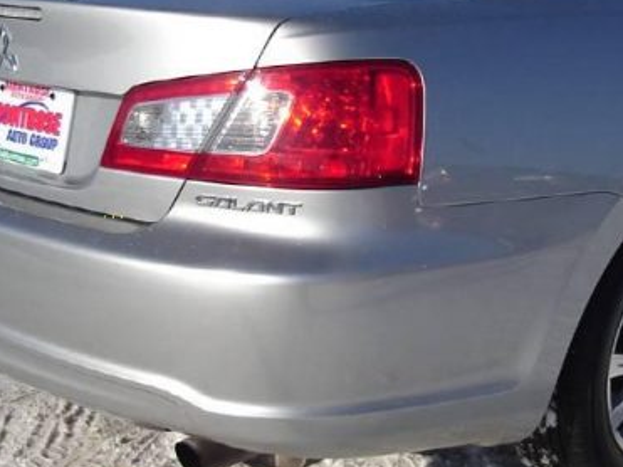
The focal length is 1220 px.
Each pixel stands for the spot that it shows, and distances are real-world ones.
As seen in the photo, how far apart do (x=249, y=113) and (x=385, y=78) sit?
271 millimetres

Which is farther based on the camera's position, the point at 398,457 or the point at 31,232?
the point at 398,457

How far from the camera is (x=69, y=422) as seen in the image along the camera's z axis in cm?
357

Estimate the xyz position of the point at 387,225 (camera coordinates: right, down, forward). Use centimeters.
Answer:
(14, -1, 232)

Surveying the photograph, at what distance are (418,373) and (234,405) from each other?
1.20 ft

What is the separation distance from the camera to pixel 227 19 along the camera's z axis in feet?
7.89

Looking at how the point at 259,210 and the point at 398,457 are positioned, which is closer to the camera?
the point at 259,210

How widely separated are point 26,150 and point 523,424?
123 centimetres

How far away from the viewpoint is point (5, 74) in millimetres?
2765

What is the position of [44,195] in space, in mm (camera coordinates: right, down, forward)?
(-566, -83, 2670)

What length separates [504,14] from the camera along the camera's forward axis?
258 centimetres

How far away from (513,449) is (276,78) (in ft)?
4.45

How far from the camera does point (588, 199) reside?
2601mm

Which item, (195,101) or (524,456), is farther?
(524,456)

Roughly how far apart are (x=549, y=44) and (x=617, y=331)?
693mm

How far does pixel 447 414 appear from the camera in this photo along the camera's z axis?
2.51m

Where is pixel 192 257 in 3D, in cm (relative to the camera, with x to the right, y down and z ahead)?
(-22, 4, 235)

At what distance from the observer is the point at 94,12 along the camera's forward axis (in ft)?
8.45

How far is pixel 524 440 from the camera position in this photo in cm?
293

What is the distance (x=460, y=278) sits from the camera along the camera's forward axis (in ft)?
7.89

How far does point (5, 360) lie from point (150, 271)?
1.75ft
